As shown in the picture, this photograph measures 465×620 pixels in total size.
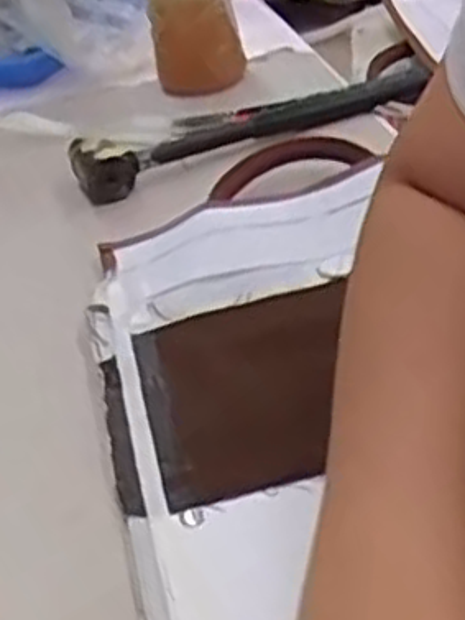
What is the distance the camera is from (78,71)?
0.79 meters

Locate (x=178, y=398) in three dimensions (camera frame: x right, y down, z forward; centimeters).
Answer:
(-2.3, 3.8, 44.7)

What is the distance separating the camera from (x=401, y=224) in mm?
381

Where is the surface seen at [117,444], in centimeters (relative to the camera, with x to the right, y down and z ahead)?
(-4.7, 5.5, 42.4)

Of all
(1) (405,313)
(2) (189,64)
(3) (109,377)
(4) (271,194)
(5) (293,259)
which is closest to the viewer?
(1) (405,313)

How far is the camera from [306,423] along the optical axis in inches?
16.15

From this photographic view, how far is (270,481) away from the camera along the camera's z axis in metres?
0.39

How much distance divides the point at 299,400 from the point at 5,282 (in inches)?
8.74

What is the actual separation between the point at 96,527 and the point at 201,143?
12.64 inches

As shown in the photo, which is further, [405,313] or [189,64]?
[189,64]

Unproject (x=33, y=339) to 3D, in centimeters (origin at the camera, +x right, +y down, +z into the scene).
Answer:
(-9.9, 1.5, 52.5)

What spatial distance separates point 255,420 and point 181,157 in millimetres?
276

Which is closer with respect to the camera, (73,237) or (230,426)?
(230,426)

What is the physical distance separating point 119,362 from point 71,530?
95 mm

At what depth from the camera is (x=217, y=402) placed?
1.440 feet

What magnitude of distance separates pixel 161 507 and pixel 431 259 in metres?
0.14

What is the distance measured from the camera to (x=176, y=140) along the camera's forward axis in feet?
2.14

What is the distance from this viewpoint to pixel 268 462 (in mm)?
399

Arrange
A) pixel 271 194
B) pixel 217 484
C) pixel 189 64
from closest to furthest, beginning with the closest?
pixel 217 484, pixel 271 194, pixel 189 64

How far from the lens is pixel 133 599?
0.36 meters

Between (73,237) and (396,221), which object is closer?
(396,221)

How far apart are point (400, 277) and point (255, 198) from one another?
226mm

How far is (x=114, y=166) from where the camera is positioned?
62.8 centimetres
